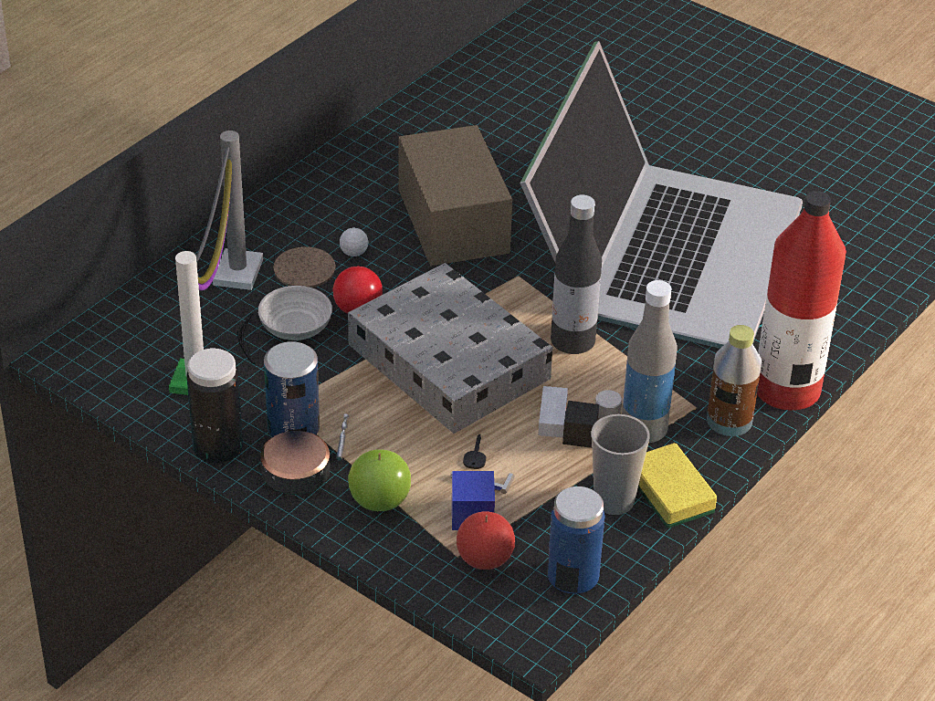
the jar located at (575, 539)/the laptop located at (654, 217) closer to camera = the jar
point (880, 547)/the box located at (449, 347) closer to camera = the box located at (449, 347)
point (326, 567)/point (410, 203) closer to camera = point (326, 567)
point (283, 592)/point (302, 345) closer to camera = point (302, 345)
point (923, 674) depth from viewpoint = 3.29 m
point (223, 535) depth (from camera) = 3.43 m
